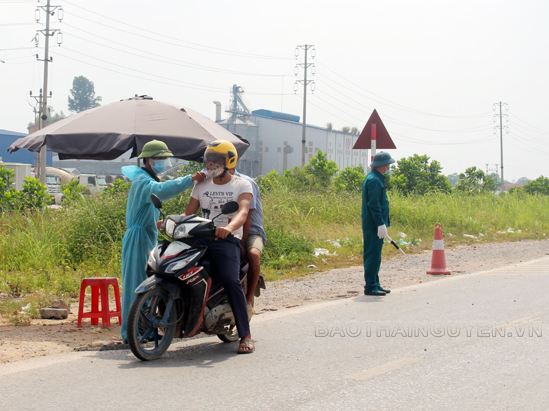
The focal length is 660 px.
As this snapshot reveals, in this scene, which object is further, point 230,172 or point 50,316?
point 50,316

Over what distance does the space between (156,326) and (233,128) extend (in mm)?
70493

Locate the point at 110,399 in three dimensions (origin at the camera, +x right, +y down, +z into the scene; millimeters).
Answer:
(-1137, 1347, 4583)

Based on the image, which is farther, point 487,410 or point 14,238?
point 14,238

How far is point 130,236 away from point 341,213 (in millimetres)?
13615

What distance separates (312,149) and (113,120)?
7164 centimetres

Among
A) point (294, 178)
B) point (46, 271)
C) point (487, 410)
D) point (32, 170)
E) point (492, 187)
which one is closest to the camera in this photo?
point (487, 410)

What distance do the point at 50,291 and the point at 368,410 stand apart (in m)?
6.40

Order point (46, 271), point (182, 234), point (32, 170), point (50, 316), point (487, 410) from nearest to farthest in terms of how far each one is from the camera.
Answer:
point (487, 410), point (182, 234), point (50, 316), point (46, 271), point (32, 170)

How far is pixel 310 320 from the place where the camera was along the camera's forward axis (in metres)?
7.66

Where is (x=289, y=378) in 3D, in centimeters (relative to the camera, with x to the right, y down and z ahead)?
(11, 134, 513)

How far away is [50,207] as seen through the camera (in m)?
14.1

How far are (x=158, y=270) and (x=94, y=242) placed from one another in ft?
20.6

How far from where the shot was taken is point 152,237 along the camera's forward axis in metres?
6.48

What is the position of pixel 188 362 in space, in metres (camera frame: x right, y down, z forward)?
(-0.75, 1.36, 5.72)

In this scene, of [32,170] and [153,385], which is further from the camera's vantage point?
[32,170]

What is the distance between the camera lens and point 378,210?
9305mm

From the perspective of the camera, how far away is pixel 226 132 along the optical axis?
9114 mm

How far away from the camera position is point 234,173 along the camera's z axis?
21.5 feet

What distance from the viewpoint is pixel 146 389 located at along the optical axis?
15.8ft

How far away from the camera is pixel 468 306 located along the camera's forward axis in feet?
27.7

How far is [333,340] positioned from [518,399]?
7.22ft

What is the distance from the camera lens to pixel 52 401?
4532mm
